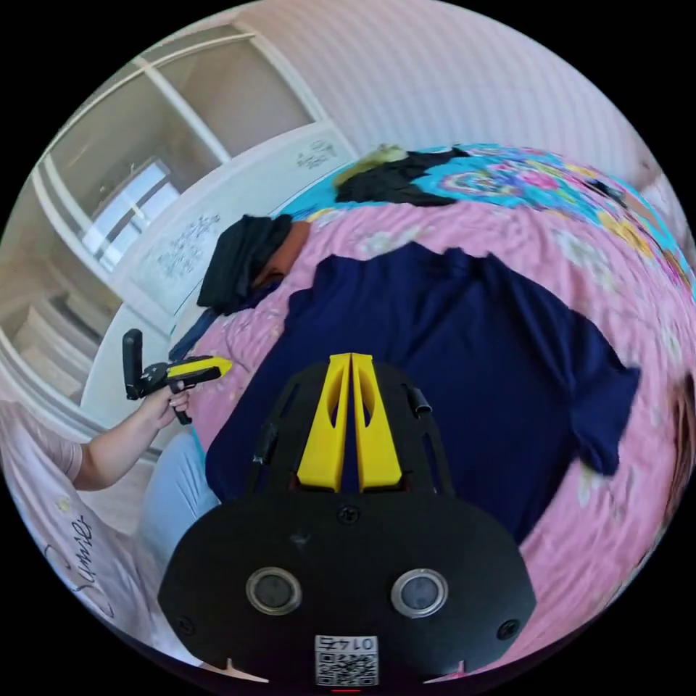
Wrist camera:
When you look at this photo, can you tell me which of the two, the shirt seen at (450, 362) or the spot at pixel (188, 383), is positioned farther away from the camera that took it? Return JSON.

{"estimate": "spot at pixel (188, 383)"}

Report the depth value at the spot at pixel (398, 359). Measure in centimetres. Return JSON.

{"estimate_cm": 24.8}

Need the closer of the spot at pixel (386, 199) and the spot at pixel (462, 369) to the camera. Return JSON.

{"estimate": "spot at pixel (462, 369)"}

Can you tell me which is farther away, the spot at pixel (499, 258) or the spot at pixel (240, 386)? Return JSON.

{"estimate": "spot at pixel (240, 386)"}

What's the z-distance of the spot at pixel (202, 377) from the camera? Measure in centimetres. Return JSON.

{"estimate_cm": 27.7}

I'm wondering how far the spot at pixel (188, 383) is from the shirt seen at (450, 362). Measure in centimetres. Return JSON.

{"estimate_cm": 37.8}

